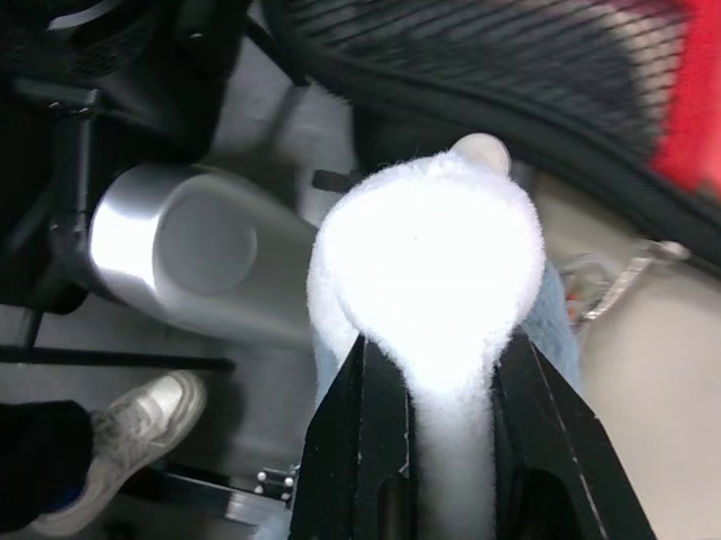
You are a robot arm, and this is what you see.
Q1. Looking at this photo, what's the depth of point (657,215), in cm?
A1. About 16.4 cm from the camera.

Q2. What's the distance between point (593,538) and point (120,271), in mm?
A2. I get 235 mm.

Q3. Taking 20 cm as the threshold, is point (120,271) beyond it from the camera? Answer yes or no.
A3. Yes

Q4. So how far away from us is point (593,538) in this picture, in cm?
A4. About 5.7 cm from the camera.

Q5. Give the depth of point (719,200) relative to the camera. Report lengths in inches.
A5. 6.2 in or so.

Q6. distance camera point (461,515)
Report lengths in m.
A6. Estimated at 0.072 m.

